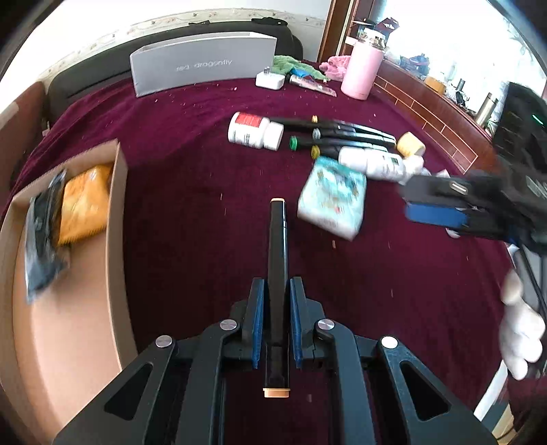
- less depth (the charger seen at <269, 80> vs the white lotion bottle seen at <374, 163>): the white lotion bottle
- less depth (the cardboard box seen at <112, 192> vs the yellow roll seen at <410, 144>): the cardboard box
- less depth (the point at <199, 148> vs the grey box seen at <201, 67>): the point at <199, 148>
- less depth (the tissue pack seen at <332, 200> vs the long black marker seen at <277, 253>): the long black marker
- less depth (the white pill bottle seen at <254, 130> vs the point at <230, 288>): the point at <230, 288>
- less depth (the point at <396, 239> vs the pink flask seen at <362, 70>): the point at <396, 239>
